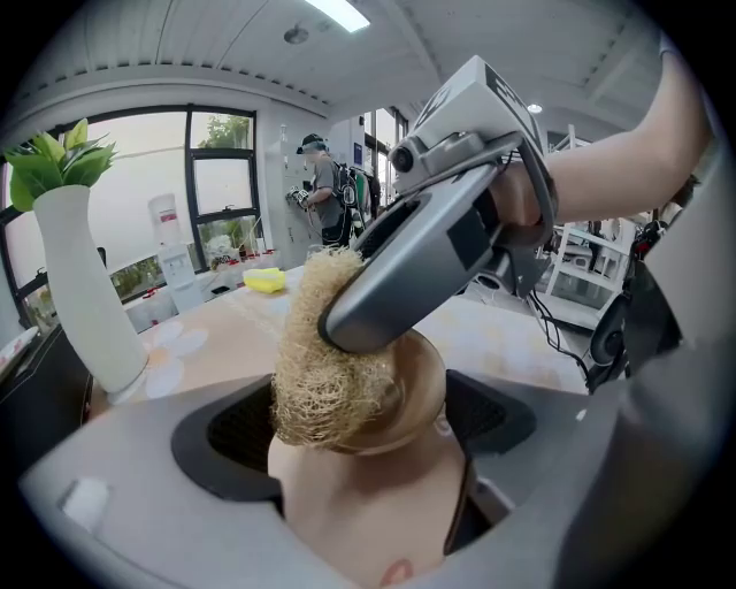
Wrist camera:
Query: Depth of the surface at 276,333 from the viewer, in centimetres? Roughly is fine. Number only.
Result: 21
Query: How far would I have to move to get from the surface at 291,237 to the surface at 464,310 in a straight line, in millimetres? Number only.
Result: 2242
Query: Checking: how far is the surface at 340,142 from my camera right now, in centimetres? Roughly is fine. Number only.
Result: 277
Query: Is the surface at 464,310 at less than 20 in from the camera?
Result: yes
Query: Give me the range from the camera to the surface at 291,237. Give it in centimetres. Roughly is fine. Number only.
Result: 209
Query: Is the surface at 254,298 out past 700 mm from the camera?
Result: no
